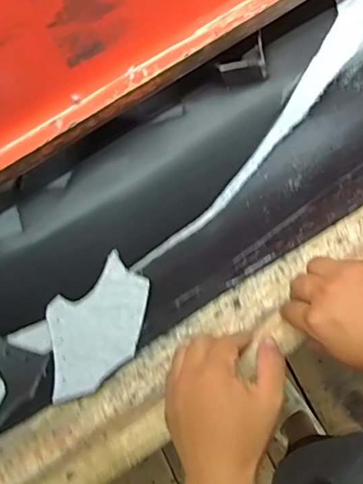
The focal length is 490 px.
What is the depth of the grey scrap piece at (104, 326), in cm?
48.9
